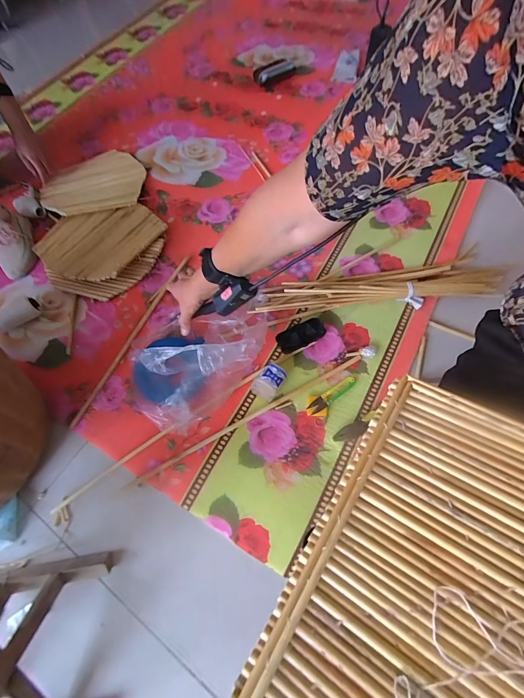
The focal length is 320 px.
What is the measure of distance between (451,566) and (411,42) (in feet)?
1.033

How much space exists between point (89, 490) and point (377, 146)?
27.50 inches

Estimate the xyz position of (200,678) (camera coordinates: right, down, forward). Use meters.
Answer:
(-0.091, 0.489, 0.471)

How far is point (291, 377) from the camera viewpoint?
674 millimetres

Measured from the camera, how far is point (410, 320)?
718mm

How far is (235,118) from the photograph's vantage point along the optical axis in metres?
1.118

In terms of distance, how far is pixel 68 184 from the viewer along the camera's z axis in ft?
3.170

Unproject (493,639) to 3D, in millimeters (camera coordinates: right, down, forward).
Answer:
(137, 172, 187)

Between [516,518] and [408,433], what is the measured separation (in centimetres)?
8.6

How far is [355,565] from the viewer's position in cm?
21.4

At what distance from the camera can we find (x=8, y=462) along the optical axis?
0.548 meters

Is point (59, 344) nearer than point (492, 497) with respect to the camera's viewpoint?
No

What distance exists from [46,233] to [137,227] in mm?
265

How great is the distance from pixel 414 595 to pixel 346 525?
0.178 ft

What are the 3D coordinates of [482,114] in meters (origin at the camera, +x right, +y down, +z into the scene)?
(0.116, -0.123, 0.166)

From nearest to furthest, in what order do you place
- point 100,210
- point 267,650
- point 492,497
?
point 267,650 → point 492,497 → point 100,210

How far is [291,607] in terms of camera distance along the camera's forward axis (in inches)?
7.78

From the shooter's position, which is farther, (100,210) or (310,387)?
(100,210)

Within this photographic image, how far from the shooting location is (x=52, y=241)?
33.57 inches

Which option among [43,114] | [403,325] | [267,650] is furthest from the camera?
[43,114]

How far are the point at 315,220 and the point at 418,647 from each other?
0.323 m

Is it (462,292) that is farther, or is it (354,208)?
(462,292)

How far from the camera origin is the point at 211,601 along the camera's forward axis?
52.3 cm
